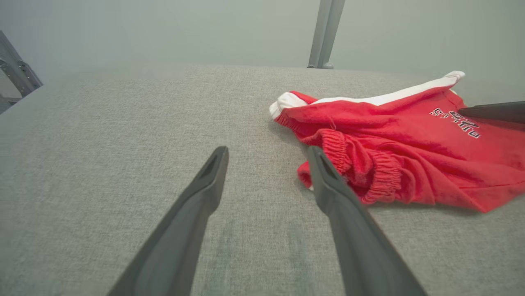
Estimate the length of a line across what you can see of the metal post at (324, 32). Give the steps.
Physical size ≈ 6.0 cm
Edge pixels: (314, 31), (335, 35)
Size in pixels = sqrt((335 - 314)^2 + (35 - 31)^2) = 21 px
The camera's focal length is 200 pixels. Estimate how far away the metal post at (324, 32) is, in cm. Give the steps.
Depth = focal length * physical size / size in pixels = 200 * 6.0 / 21 = 57.1 cm
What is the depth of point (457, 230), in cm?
15.1
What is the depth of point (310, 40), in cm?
56.6
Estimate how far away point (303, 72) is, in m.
0.311
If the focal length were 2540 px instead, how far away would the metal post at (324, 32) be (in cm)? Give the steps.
Depth = focal length * physical size / size in pixels = 2540 * 6.0 / 21 = 725.7 cm
